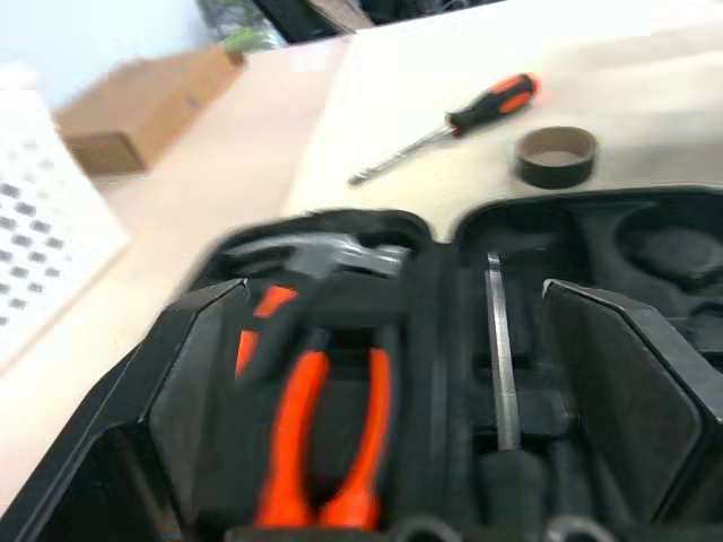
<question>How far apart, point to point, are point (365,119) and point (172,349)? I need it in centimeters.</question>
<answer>Close to 39.0 cm.</answer>
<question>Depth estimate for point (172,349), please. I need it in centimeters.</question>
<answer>The camera is 6.7 cm from point (172,349).</answer>
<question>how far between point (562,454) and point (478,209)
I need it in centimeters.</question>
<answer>approx 13.7 cm</answer>
